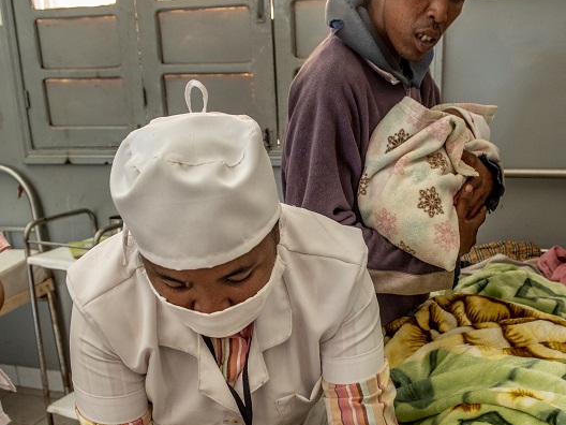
Can you tell me which is farther away, the baby wrapped in blanket at <422, 176> or the white face mask at <228, 314>?
the baby wrapped in blanket
